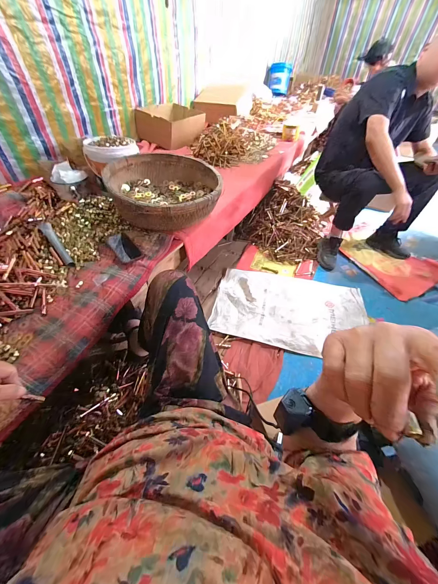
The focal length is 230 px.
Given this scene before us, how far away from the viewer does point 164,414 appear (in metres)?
0.411

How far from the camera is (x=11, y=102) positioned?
3.253 ft

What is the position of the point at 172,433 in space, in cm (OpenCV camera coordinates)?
(-7.0, 21.4, 34.4)

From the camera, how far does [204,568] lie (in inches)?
6.30

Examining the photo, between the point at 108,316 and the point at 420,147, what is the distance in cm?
174.9

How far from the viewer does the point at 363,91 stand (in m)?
1.144

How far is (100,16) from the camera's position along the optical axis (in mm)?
1142

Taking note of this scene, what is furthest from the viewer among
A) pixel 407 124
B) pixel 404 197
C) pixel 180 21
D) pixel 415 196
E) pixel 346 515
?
pixel 180 21

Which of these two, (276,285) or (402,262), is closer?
(276,285)

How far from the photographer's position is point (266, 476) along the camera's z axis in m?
0.246

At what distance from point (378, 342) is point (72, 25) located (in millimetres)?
1766

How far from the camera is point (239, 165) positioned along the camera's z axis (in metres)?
1.384

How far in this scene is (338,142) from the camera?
4.285 ft

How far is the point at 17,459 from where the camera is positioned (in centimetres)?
64.6

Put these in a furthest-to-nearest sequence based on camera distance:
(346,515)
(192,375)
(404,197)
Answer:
(404,197), (192,375), (346,515)

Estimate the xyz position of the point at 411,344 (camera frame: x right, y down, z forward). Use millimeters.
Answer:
(141, 39, 167)

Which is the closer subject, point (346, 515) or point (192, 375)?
point (346, 515)

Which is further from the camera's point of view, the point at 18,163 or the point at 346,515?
the point at 18,163

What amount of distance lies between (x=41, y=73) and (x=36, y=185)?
505 mm

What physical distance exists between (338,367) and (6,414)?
24.91 inches

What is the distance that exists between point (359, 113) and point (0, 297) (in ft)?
5.593

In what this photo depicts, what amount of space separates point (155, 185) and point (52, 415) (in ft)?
3.019

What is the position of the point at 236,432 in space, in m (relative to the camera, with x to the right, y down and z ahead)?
(0.031, 0.250, 0.406)
